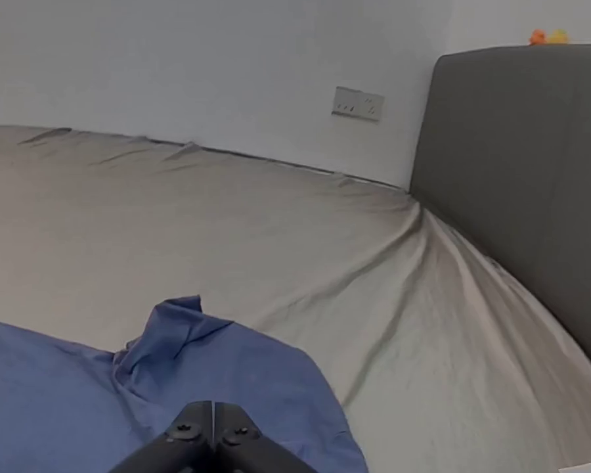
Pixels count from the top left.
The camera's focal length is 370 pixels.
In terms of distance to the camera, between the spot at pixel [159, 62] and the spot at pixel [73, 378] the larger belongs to the spot at pixel [159, 62].
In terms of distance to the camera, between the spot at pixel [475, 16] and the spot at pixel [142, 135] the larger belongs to the spot at pixel [142, 135].
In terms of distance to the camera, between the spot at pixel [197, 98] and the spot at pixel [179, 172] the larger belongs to the spot at pixel [197, 98].
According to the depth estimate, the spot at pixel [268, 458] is 7.5 cm from the camera.
